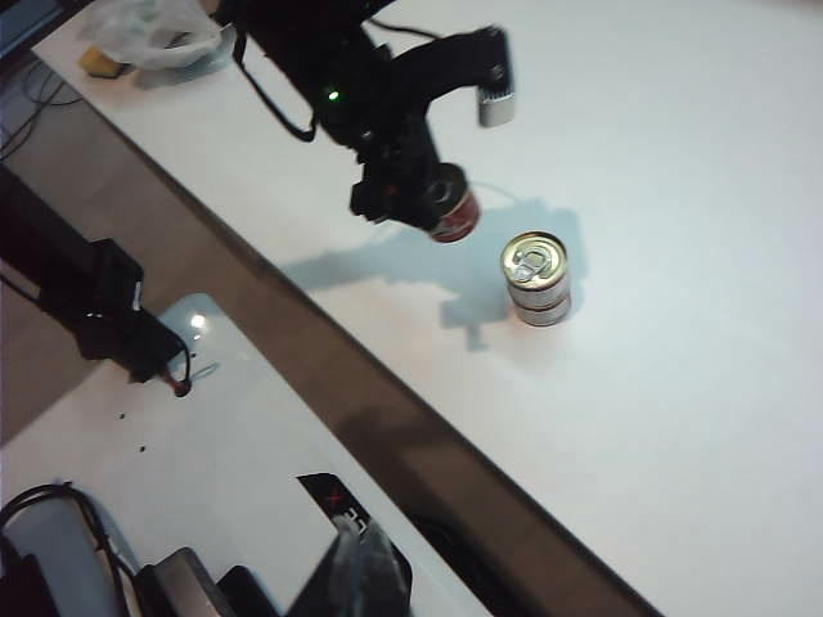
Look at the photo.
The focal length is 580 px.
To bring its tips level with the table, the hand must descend 38.2 centimeters.
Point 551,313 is 2.1 centimeters above the table.
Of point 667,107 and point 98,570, point 667,107 is lower.
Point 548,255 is 7.4 centimeters above the table.
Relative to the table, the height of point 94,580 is 2.5 centimeters.
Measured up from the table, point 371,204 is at 19.5 centimeters.
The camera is 47.7 centimeters above the table.
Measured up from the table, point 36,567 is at 2.5 centimeters.
